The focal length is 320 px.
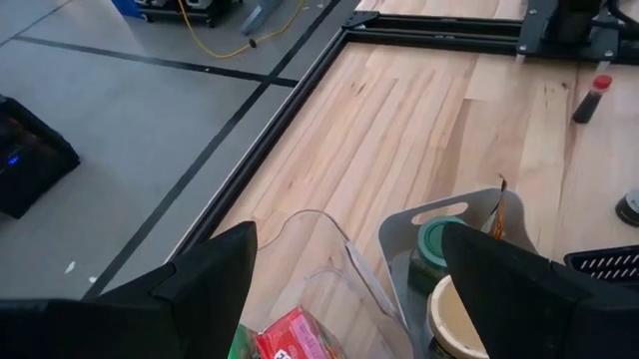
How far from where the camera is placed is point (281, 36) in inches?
95.35

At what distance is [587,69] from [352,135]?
361mm

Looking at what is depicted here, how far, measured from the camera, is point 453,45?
561 mm

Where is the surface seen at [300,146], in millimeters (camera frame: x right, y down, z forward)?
(-35, -57, 508)

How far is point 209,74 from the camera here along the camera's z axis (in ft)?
7.56

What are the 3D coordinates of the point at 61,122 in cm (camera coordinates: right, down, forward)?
(-188.5, -43.6, 231.1)

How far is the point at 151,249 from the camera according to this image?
1.50m

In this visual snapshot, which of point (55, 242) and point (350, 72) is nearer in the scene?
point (350, 72)

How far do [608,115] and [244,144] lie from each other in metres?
1.60

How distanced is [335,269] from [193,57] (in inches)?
101.73

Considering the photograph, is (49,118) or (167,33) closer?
(49,118)

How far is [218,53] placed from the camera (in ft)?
8.04

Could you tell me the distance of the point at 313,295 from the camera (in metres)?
0.36

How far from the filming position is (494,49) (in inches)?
21.01

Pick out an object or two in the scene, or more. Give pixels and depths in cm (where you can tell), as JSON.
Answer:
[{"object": "red carton", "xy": [295, 334], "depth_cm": 22.3}, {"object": "clear tray", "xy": [319, 253]}]

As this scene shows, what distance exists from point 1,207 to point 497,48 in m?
2.39

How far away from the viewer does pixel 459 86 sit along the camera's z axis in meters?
0.51

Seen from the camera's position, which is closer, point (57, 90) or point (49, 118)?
point (49, 118)
